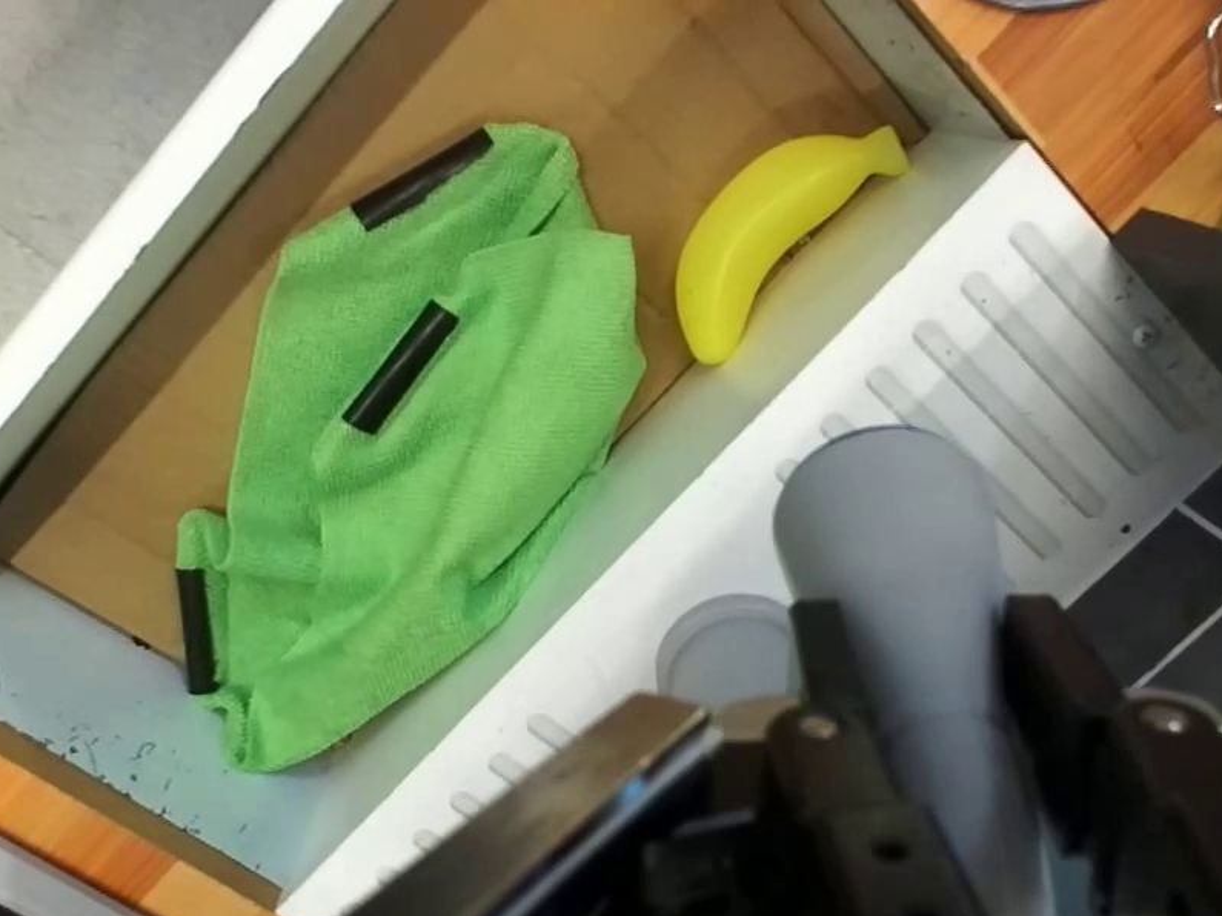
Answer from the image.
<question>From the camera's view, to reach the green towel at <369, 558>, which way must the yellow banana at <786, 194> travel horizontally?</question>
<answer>left</answer>
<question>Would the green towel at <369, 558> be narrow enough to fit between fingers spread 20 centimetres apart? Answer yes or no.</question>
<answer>yes</answer>
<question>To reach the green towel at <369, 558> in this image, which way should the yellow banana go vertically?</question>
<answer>down</answer>
